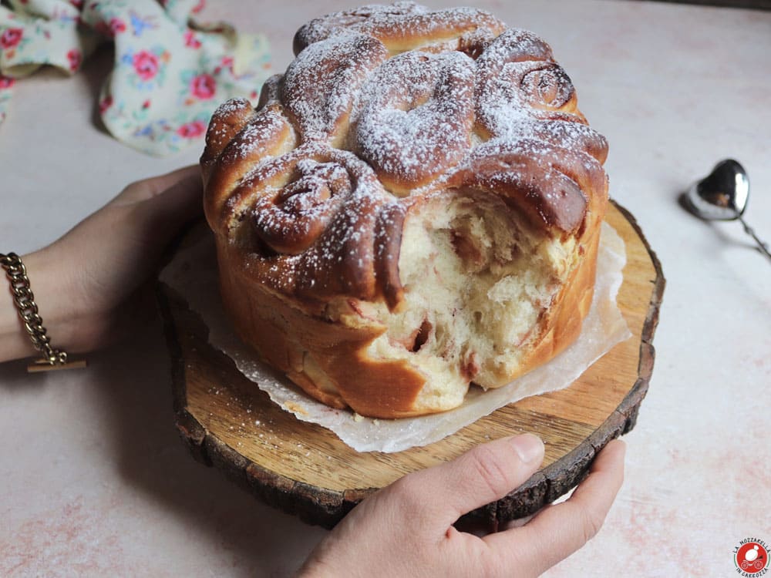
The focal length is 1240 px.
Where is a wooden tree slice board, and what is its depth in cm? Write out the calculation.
Pixel: (351, 473)
Endpoints: (189, 442), (648, 384)
Span in the image = sqrt((648 - 189)**2 + (442 - 384)**2) = 463 px
Real span ~ 22.5 cm
Depth = focal length * real span / span in the image = 1240 * 22.5 / 463 = 60.3 cm
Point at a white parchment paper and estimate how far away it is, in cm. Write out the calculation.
Pixel: (426, 427)
Endpoints: (210, 342), (627, 338)
Span in the image = sqrt((627 - 210)**2 + (342 - 338)**2) = 417 px
Real span ~ 21.0 cm
Depth = focal length * real span / span in the image = 1240 * 21.0 / 417 = 62.4 cm
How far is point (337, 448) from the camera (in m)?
0.59
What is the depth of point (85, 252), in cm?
67.4
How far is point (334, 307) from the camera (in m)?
0.57
